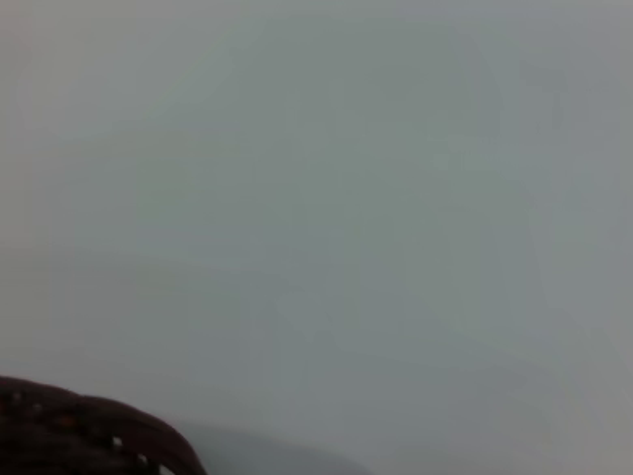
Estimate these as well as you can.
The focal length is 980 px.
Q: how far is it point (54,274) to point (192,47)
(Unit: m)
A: 0.136 metres
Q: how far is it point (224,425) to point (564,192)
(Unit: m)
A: 0.148 metres
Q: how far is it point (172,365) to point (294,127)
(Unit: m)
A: 0.119 metres
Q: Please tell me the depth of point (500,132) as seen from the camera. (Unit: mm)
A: 386 millimetres
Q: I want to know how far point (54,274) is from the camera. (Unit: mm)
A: 400 millimetres
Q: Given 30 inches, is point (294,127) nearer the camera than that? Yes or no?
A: yes
